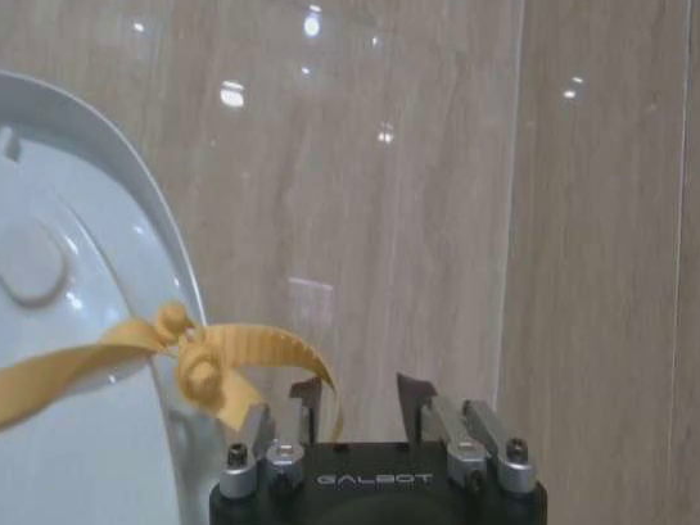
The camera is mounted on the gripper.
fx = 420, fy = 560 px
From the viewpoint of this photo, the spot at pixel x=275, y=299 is 498 mm away.
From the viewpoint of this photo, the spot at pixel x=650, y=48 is 407 mm away.
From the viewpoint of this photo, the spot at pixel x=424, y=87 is 556 mm away.
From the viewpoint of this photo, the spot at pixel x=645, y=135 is 402 mm away.
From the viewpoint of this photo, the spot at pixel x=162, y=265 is 236 mm away.
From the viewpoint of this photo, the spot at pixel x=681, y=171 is 361 mm away.
